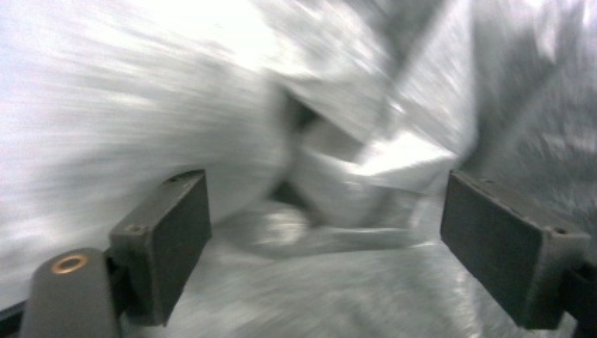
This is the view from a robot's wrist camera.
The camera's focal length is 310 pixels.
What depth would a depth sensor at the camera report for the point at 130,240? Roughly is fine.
Looks like 0.06 m.

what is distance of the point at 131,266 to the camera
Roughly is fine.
It's 0.07 m away.

